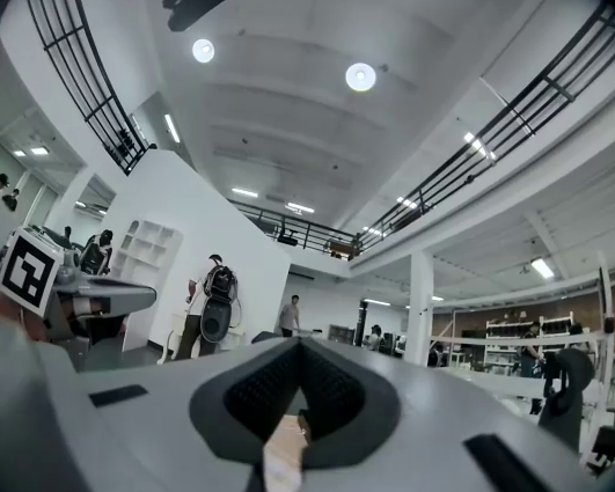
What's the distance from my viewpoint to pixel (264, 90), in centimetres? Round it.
399 cm

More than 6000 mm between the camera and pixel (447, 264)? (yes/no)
no

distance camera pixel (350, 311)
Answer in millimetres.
5672 mm

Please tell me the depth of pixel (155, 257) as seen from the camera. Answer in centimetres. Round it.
227 cm

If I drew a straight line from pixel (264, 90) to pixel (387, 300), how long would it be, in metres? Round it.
8.08 m

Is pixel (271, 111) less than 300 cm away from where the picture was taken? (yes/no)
no

